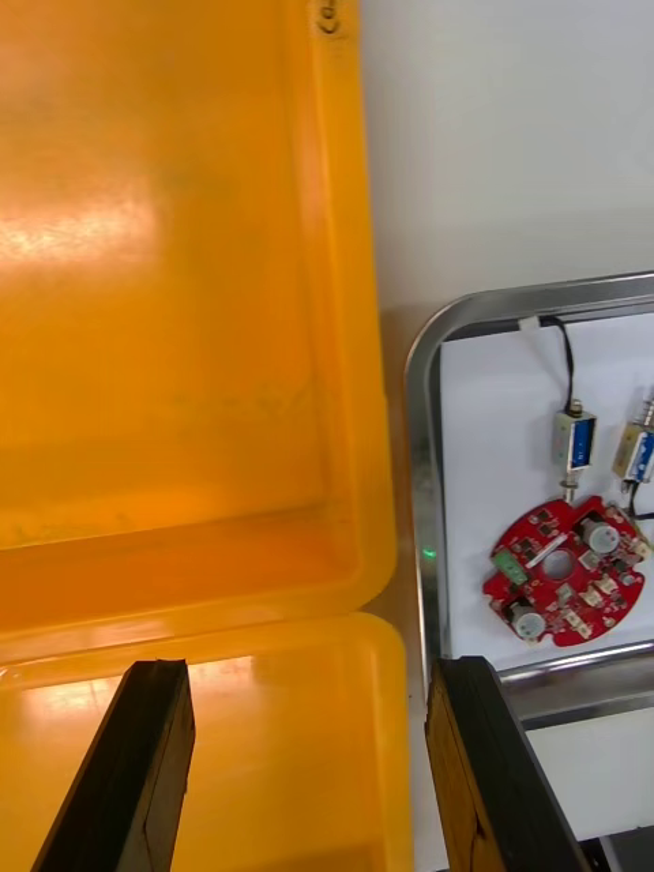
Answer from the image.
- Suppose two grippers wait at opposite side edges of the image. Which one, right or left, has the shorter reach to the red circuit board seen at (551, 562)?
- Right
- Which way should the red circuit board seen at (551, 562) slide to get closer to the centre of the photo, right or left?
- Left
